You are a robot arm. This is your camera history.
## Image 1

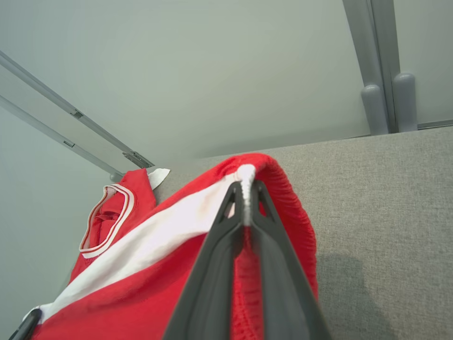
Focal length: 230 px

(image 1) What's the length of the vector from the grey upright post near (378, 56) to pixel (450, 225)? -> ~360 mm
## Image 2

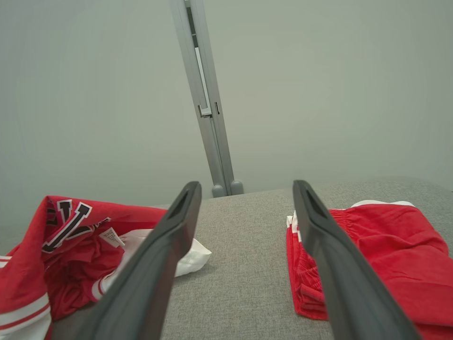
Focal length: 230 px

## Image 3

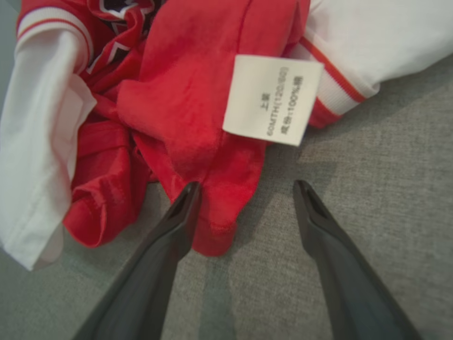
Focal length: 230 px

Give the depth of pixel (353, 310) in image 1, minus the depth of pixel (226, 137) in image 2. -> -477 mm
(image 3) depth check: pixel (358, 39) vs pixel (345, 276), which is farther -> Pixel (358, 39)
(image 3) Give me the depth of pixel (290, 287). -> ~84 mm
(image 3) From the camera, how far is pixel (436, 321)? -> ~61 mm
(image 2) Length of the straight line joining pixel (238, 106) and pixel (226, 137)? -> ~95 mm
